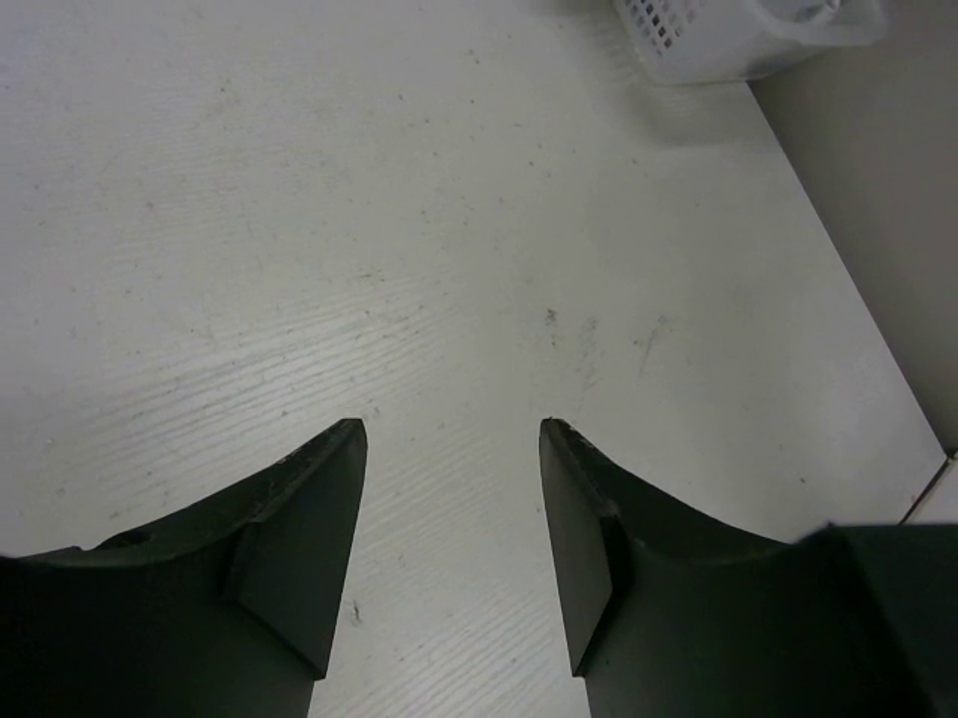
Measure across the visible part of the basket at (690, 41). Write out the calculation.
Real size ≈ 20.4 cm
Edges: (633, 41), (873, 41)
Size in pixels = 873 - 633 = 240 px
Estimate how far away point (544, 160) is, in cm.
39.5
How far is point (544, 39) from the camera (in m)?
0.433
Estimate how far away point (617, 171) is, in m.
0.430
